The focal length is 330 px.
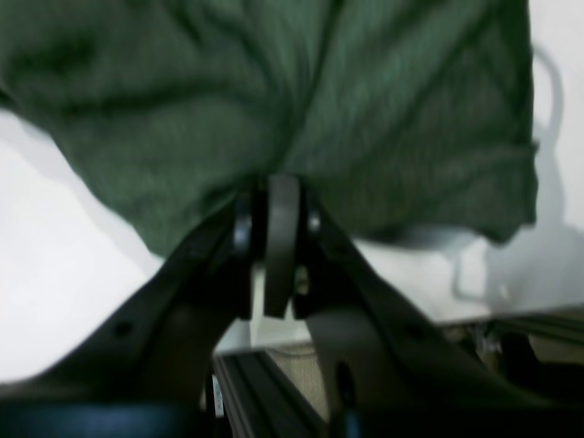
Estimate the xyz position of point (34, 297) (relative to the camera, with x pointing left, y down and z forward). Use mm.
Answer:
(105, 32, 129)

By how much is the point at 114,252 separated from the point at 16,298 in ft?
0.135

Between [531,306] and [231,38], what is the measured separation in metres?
0.220

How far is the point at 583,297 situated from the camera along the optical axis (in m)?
0.213

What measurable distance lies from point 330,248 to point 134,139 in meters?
0.089

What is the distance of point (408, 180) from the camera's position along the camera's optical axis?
163mm

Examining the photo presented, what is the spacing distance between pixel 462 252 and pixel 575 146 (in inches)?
4.35

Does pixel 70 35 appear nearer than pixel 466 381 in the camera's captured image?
No

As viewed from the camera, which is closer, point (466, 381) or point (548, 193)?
point (466, 381)

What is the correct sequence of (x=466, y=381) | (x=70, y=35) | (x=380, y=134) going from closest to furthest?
(x=466, y=381) → (x=70, y=35) → (x=380, y=134)

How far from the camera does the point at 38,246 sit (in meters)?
0.131

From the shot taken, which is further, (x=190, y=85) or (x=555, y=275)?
(x=555, y=275)

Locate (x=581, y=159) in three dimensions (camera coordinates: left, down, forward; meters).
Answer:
(-0.184, -0.038, 0.218)

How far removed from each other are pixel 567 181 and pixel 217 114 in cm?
21.9

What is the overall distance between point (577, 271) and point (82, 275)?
27.7 cm

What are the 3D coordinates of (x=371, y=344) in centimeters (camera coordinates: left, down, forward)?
(-1.5, 2.4, 6.5)

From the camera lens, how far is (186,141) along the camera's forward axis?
12.9 centimetres

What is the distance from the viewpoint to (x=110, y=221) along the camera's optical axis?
139 mm

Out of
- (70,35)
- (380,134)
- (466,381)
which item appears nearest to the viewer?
(466,381)

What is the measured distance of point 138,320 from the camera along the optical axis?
6.1cm

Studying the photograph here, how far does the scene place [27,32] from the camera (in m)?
0.112

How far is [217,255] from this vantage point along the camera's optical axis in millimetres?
83

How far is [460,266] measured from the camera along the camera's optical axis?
18.9 cm
